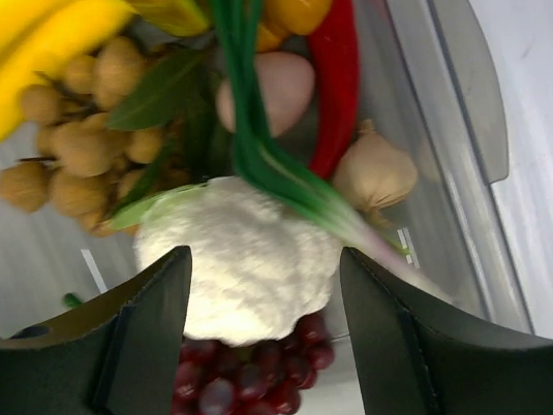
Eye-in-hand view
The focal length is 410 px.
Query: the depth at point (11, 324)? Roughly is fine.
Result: 355 millimeters
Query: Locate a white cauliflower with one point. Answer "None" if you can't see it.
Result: (235, 273)
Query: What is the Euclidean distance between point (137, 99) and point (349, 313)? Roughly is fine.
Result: 142 millimeters
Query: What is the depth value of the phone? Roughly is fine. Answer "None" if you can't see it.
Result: None
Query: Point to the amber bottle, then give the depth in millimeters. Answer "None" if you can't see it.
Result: None
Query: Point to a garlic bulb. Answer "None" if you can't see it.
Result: (373, 170)
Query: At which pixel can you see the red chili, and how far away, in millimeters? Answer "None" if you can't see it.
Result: (337, 75), 222 millimeters
